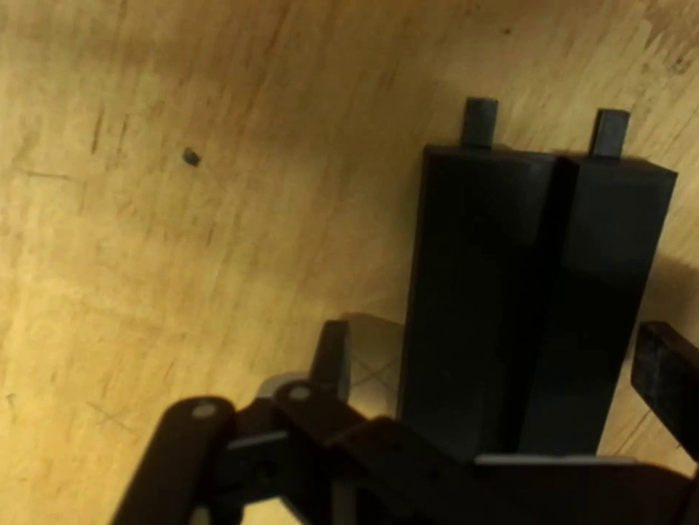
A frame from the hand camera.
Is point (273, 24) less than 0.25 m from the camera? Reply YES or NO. YES
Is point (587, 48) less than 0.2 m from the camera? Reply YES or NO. YES
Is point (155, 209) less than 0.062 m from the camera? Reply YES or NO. NO
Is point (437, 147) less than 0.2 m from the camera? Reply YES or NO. YES
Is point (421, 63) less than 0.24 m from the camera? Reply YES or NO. YES
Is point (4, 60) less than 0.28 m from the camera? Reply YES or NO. YES
